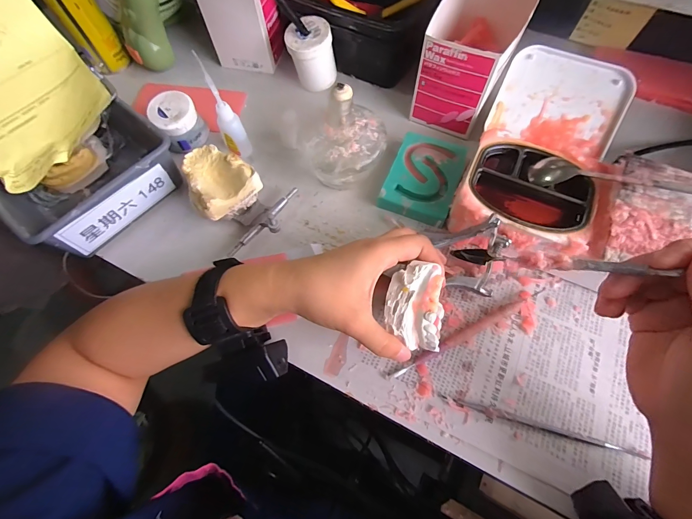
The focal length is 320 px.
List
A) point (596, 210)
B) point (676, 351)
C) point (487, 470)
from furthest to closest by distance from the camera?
point (596, 210) > point (487, 470) > point (676, 351)

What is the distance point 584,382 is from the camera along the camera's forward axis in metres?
0.287

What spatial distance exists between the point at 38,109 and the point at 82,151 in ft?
0.184

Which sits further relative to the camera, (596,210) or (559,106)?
(559,106)

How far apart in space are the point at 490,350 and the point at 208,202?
0.984ft

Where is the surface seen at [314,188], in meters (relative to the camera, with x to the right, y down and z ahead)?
(-0.038, -0.083, 0.380)

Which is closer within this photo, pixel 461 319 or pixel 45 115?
pixel 461 319

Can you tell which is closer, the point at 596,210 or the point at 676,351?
the point at 676,351

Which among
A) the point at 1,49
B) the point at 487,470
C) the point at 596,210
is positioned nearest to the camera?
the point at 487,470

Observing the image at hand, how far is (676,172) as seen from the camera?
29.3cm

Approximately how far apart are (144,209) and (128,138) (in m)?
0.106

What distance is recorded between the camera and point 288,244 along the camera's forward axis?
35.2 centimetres

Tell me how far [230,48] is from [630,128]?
544 millimetres

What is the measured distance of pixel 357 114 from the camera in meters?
0.328

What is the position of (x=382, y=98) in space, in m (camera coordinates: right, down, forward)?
(0.050, -0.221, 0.446)

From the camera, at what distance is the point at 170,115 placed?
0.367 m

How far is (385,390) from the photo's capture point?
28.6cm

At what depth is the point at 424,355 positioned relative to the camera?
296 mm

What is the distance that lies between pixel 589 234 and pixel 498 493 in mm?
338

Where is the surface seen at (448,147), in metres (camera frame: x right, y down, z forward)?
(0.119, -0.131, 0.379)

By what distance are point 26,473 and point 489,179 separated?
415 mm

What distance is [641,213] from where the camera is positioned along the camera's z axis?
0.922 ft

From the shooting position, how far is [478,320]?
0.310m
